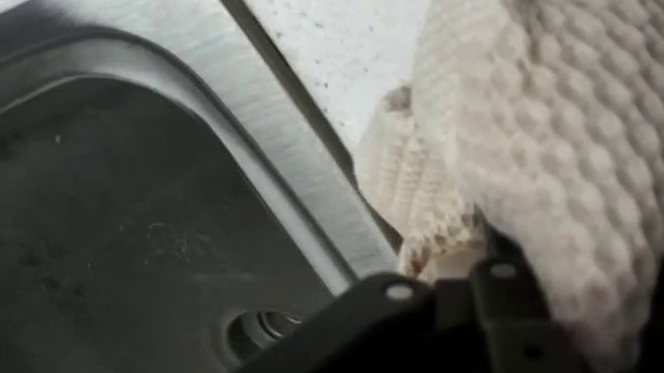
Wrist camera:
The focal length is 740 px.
(1) Out of the point at (x=324, y=239) and the point at (x=586, y=249), which is closer in?
Solution: point at (x=586, y=249)
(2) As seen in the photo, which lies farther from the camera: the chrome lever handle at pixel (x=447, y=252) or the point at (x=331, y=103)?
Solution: no chrome lever handle visible
(3) From the camera, how far is the cream cloth at pixel (x=568, y=76)? (in cm) Leave out the unit.
Solution: 12.2
